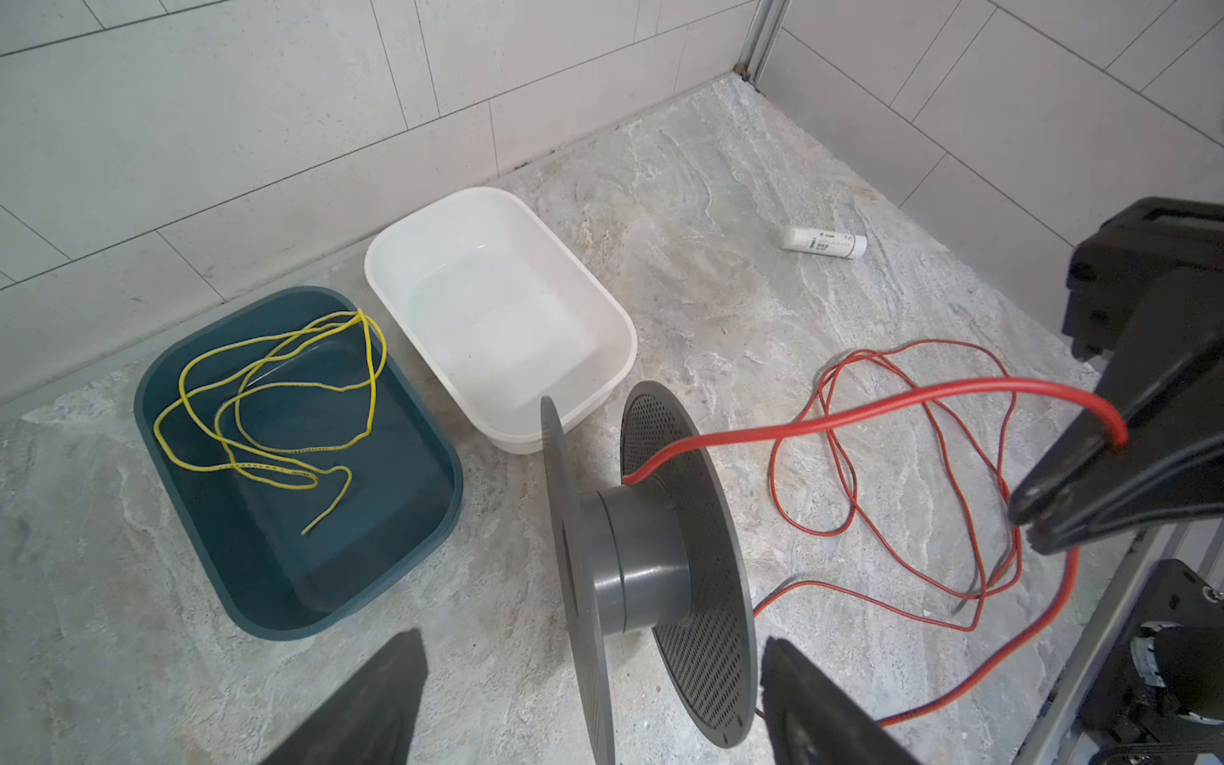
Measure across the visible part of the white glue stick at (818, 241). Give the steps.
Actual size: about 10.0 cm
Endpoints: (783, 236), (865, 248)
Apparent size = sqrt((865 - 783)^2 + (248 - 236)^2) = 83 px
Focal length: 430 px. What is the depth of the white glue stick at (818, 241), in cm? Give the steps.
Distance from the camera = focal length * actual size / apparent size = 430 * 10.0 / 83 = 51.8 cm
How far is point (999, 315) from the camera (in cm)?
51.7
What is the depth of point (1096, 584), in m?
0.398
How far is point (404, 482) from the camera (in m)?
0.365
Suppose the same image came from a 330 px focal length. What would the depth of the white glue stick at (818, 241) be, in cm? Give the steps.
Distance from the camera = focal length * actual size / apparent size = 330 * 10.0 / 83 = 39.8 cm
